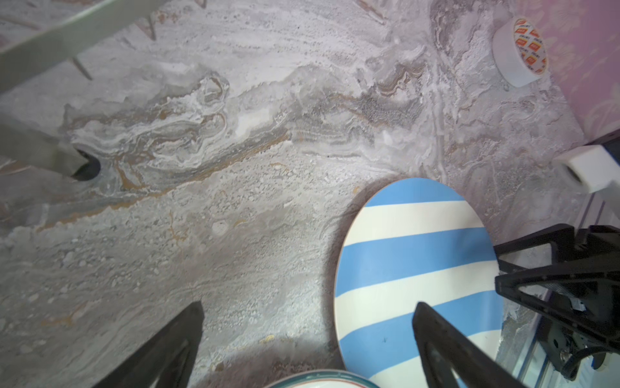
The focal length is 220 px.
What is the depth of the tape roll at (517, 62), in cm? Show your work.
Physical size ≈ 8.7 cm
Opposite edges: (505, 24), (533, 80)
Size in the image = √((533 − 505)² + (80 − 24)²) = 63 px
Depth = focal length × physical size / size in the image = 220 × 8.7 / 63 = 30.4 cm
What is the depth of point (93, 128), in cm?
13.9
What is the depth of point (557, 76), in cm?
41.7
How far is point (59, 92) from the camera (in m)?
0.135
